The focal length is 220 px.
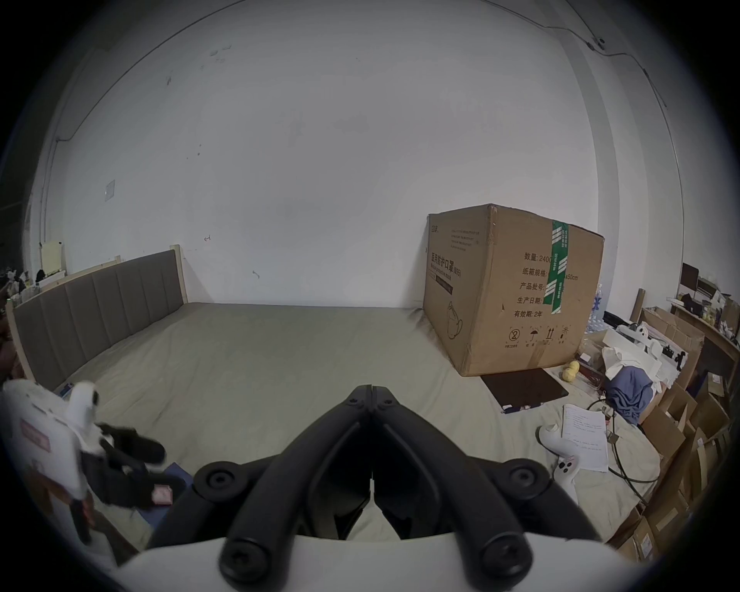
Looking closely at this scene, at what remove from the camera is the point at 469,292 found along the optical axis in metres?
0.593

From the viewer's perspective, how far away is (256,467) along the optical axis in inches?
2.07

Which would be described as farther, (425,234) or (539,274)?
(425,234)

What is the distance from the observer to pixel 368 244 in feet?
3.553

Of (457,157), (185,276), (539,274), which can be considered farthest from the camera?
(185,276)

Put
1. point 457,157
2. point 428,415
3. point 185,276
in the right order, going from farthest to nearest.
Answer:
point 185,276, point 457,157, point 428,415

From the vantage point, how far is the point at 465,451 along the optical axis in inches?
13.60

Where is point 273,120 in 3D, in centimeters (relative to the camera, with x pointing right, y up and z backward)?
(-51.6, 94.5, -85.4)

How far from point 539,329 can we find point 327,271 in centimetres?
97.2

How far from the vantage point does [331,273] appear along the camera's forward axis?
44.19 inches

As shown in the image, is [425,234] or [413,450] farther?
[425,234]

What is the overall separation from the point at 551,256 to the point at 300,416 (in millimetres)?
782

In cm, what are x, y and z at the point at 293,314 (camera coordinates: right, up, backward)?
(-37.3, -8.7, -102.7)

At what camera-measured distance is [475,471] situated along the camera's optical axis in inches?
1.80

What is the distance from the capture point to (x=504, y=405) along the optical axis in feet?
1.507

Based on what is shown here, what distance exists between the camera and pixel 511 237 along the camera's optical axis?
0.471 meters

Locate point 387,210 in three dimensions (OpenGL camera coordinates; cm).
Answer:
(8.7, 42.5, -103.2)

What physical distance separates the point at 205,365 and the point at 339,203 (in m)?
0.907

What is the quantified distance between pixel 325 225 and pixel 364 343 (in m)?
0.624

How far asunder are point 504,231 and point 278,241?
102.0 centimetres

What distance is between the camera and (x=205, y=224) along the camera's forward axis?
1.015 meters

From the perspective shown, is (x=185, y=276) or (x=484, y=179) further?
(x=185, y=276)

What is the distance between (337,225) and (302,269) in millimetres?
294
